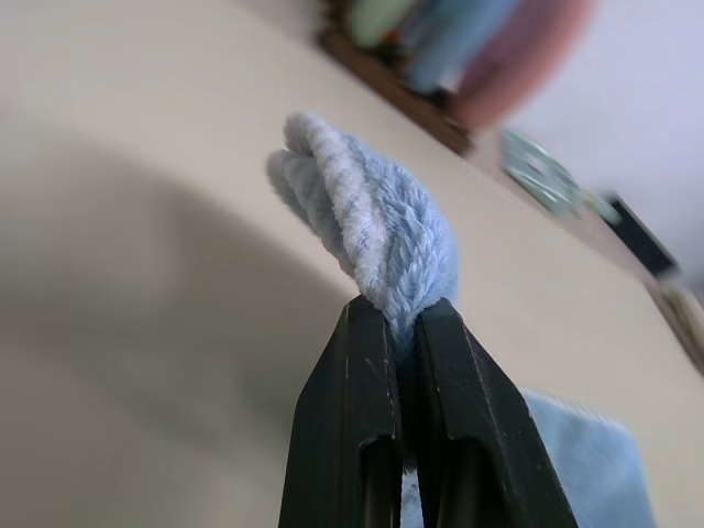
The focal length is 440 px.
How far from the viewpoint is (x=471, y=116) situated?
44.8 cm

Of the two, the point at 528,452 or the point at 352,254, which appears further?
the point at 352,254

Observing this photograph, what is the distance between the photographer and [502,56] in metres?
0.408

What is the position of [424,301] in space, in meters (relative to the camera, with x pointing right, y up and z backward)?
(0.013, -0.006, -0.078)

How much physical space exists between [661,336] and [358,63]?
55.9cm

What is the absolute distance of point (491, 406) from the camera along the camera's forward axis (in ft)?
0.204

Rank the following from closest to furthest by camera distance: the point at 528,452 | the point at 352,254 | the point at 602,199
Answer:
the point at 528,452 → the point at 352,254 → the point at 602,199

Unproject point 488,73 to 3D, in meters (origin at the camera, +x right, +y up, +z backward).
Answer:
(0.133, 0.189, -0.420)

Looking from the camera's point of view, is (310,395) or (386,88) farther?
(386,88)

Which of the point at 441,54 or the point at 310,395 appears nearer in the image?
the point at 310,395

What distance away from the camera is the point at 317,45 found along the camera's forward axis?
41.6 cm

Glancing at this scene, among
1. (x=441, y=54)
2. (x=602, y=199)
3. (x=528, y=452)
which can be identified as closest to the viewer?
(x=528, y=452)

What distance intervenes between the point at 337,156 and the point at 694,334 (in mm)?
715

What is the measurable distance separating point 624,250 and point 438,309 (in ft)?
2.761

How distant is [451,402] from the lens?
0.202 feet

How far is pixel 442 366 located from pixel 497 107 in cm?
41.8

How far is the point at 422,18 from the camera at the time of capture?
408 millimetres

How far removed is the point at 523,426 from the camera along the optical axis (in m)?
0.062

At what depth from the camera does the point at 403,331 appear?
0.244 ft

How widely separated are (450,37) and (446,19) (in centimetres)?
1.7

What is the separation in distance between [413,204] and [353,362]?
4.0 cm

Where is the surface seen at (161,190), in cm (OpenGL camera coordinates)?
(-8.5, 3.4, -19.2)

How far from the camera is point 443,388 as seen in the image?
0.063 metres
